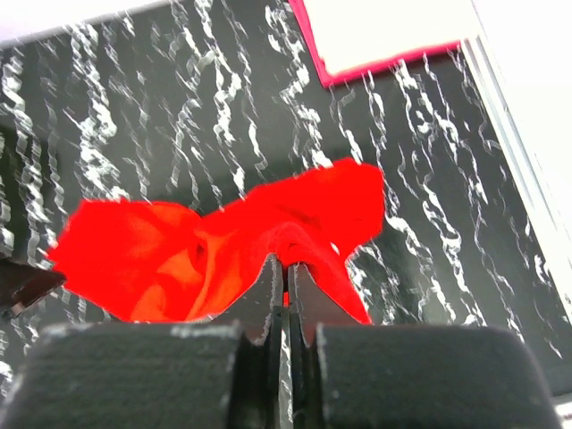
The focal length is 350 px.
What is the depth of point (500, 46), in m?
0.536
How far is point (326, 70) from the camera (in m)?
0.520
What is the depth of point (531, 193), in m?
0.490
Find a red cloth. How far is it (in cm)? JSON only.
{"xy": [149, 263], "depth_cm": 47.5}
